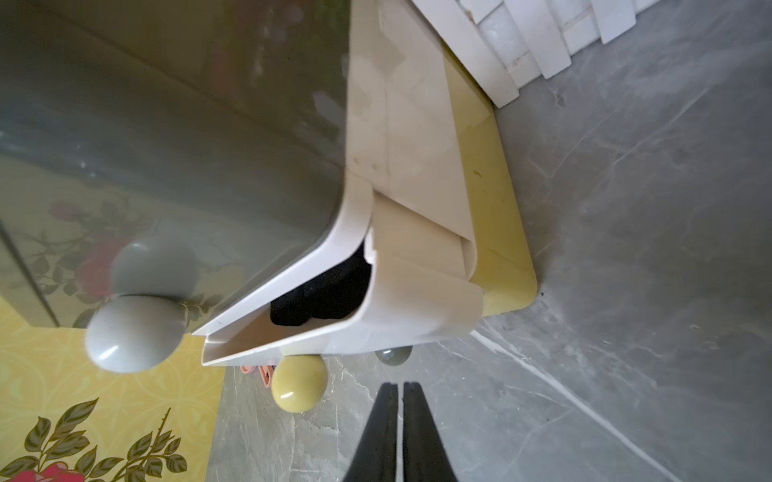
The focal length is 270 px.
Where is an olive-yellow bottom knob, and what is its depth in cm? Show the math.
Pixel: (298, 384)
Endpoints: (271, 383), (327, 383)
Size in the image = 327 − 271 = 56 px
Real size ≈ 2.9 cm
Depth = focal length × real size ÷ size in the image = 270 × 2.9 ÷ 56 = 14.0 cm
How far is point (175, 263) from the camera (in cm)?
8.8
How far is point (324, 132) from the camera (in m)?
0.078
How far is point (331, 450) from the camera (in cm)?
27.5
